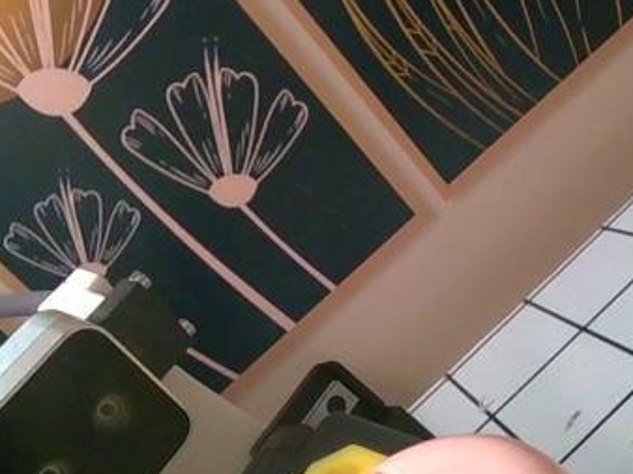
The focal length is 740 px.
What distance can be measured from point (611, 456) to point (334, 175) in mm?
371

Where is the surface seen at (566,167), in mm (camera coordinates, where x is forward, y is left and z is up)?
(739, -255, 71)

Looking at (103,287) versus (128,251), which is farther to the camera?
(128,251)

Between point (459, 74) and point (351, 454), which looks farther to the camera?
point (459, 74)

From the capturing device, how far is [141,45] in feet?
2.184

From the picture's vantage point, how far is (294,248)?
70.8cm

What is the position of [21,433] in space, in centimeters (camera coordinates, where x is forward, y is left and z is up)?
(15.4, 6.0, -4.0)

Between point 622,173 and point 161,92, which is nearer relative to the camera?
point 161,92

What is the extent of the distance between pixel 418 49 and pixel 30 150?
0.359 meters

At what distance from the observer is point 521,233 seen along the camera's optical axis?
2.420 feet

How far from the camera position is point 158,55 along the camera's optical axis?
2.196 feet

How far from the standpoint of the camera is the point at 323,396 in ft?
0.682

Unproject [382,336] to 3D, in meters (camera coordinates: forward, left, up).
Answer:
(0.728, -0.067, -0.099)

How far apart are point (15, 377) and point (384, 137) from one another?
0.582 meters

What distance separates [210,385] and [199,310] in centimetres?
7.4

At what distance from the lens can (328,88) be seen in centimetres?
69.7

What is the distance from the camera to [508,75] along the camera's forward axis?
2.367 ft

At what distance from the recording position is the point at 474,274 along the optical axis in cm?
73.5

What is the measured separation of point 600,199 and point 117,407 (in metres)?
0.676

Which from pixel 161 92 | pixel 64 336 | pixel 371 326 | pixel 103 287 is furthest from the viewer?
pixel 371 326

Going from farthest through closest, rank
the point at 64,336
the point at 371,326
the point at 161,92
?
the point at 371,326 → the point at 161,92 → the point at 64,336

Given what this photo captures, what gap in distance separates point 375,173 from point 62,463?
1.888ft

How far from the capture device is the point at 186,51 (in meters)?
0.673
